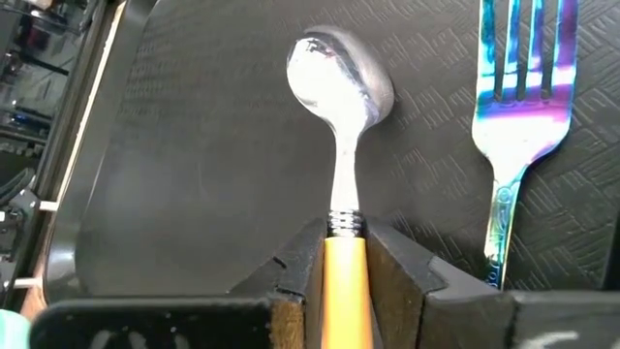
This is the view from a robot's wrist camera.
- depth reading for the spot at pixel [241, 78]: 20.1 centimeters.
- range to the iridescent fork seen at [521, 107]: 9.6 centimeters.
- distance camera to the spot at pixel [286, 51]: 17.7 centimeters.
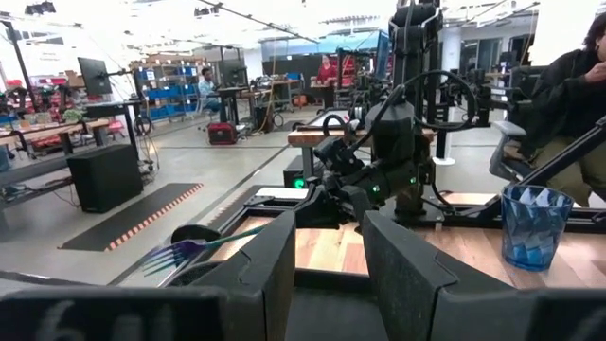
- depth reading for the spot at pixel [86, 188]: 294.3 centimeters.
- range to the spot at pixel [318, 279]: 46.8 centimeters.
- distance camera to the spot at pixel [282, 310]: 7.7 centimeters.
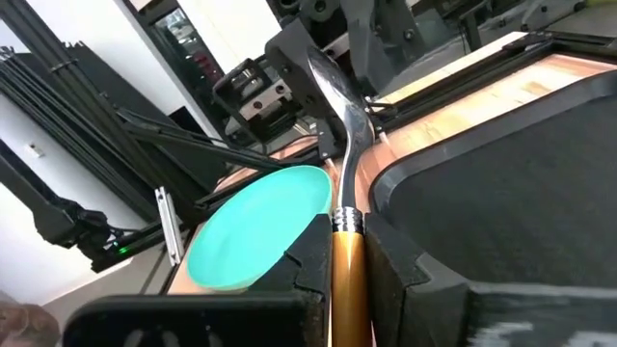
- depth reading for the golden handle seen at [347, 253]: 9.1 centimeters.
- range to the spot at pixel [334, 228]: 9.7 centimeters.
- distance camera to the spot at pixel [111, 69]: 286.6 centimeters.
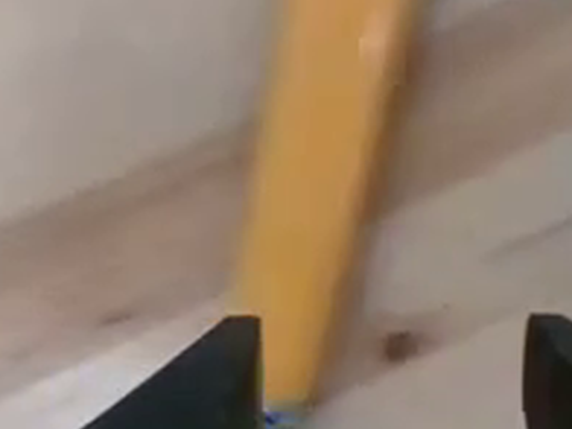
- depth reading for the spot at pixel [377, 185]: 13.1 centimeters.
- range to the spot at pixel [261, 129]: 13.2 centimeters.
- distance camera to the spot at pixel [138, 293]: 13.8 centimeters.
